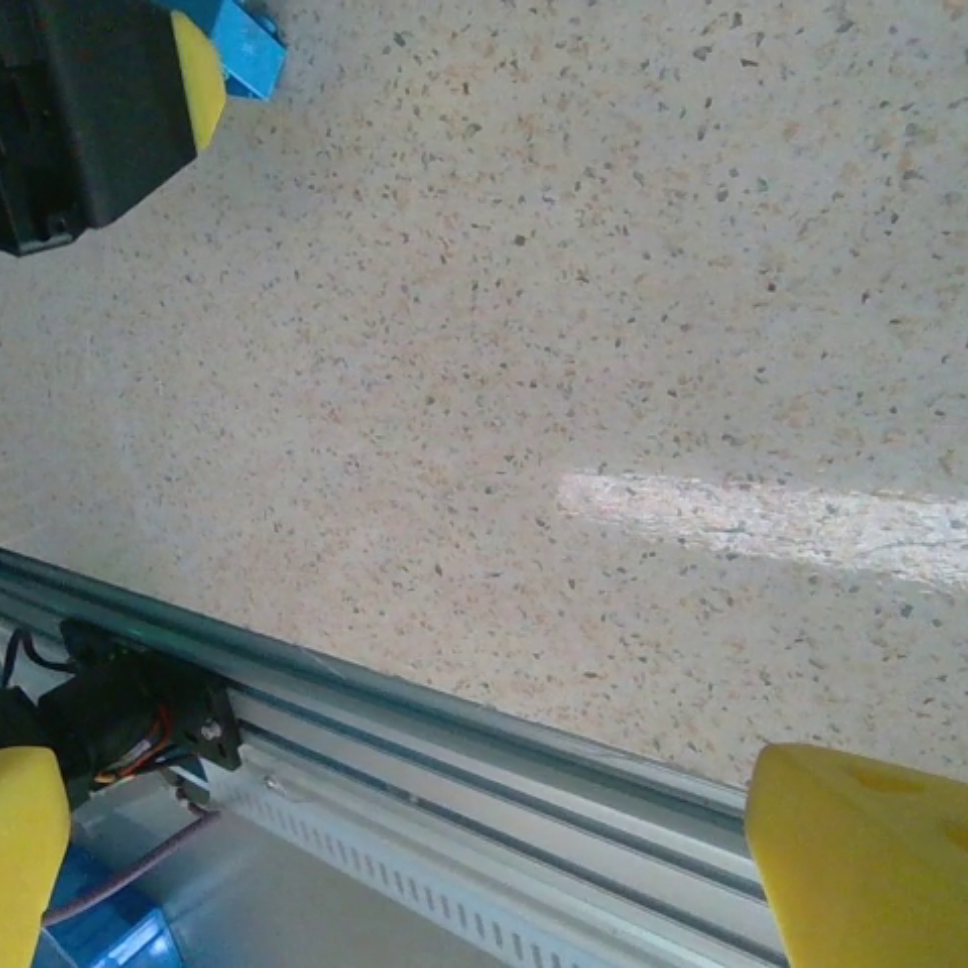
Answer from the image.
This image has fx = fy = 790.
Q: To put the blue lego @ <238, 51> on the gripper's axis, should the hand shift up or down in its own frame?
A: up
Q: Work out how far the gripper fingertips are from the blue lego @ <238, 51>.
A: 25.5 centimetres
